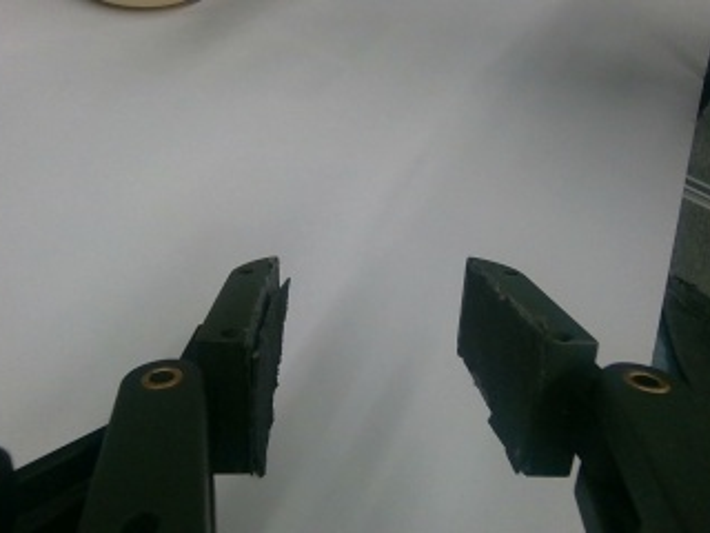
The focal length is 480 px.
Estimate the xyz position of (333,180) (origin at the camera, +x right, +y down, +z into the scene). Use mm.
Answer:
(-10, -40, 225)

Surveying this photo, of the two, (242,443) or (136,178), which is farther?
(136,178)

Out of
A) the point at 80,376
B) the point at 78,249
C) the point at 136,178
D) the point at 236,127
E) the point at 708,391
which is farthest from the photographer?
the point at 708,391

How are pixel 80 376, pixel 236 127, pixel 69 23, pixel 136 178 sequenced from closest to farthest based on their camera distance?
pixel 80 376 → pixel 136 178 → pixel 236 127 → pixel 69 23

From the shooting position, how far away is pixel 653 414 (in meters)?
0.063

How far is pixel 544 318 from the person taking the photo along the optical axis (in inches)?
3.16

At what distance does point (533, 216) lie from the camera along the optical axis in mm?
233

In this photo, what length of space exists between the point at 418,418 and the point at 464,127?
0.158 meters

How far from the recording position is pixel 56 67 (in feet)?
0.776

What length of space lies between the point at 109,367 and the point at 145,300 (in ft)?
0.091

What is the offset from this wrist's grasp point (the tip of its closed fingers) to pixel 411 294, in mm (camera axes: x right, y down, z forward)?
(19, 4, 86)

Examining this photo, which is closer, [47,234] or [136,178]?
[47,234]

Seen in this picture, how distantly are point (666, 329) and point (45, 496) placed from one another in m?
0.363

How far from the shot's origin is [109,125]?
8.75 inches

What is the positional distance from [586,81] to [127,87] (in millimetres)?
263

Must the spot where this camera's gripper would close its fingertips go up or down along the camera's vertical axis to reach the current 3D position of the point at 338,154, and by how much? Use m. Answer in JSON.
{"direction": "up", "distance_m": 0.062}

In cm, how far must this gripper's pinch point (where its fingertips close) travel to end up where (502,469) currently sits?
9.5

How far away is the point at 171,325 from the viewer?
17.6 centimetres

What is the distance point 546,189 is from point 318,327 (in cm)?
13.9

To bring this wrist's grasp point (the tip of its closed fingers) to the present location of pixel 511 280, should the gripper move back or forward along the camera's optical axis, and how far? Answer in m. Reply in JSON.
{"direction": "back", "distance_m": 0.020}

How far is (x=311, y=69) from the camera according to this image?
26.5 centimetres

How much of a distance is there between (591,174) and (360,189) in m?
0.124

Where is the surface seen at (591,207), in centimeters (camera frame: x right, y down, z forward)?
(11.6, -2.9, 24.3)

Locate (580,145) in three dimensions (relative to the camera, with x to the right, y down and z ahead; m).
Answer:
(0.121, -0.066, 0.266)

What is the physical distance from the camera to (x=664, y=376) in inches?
2.82

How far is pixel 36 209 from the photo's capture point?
192 millimetres
